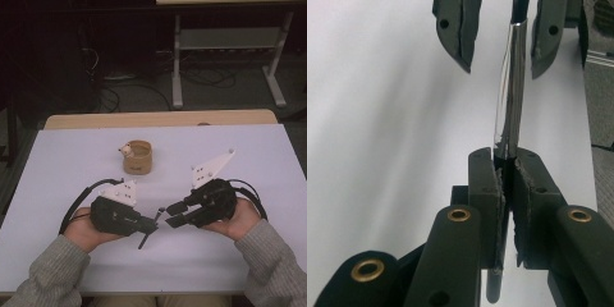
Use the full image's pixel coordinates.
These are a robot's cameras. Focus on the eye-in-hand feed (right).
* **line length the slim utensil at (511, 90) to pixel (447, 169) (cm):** 14.2
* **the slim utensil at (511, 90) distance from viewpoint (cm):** 9.0
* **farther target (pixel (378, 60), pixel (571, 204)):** pixel (378, 60)
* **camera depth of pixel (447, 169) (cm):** 22.5
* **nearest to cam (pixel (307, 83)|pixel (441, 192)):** pixel (441, 192)
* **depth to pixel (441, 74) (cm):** 28.0
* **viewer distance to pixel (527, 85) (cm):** 28.1
